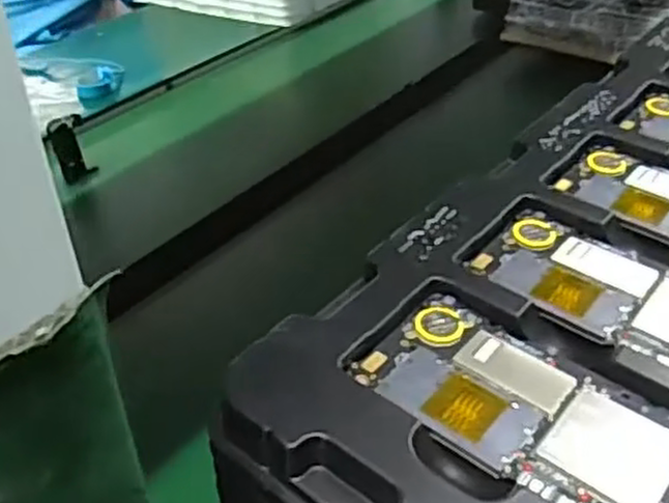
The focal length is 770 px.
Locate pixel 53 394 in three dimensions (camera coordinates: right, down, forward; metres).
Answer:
(-0.074, 0.037, 0.205)

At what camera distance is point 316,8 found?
1.257 m

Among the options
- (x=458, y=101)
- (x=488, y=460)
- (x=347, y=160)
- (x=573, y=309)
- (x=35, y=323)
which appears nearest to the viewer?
(x=35, y=323)

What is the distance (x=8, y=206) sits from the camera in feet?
0.593

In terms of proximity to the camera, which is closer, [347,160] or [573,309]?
[573,309]

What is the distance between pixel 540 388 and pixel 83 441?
6.76 inches

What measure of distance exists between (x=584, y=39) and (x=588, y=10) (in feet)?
0.124

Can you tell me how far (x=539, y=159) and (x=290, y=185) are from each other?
460 mm

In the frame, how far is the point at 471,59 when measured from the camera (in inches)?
41.70

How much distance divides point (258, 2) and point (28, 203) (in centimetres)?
114.5

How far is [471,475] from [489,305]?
84 millimetres

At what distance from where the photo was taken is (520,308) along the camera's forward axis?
335 mm

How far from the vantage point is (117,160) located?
0.948m

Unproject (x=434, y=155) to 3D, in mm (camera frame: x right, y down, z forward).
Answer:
(115, -112, 887)

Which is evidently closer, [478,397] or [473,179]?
[478,397]

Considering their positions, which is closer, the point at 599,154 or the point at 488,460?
the point at 488,460

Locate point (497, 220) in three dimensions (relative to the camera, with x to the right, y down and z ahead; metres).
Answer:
(0.081, -0.016, 0.384)

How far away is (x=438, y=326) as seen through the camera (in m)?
0.332

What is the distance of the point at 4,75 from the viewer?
16.6 centimetres

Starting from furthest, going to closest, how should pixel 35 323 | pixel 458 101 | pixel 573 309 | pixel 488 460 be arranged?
pixel 458 101 → pixel 573 309 → pixel 488 460 → pixel 35 323

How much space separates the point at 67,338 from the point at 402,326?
0.543 feet

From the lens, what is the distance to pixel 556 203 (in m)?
0.394

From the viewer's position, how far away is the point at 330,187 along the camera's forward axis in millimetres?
849
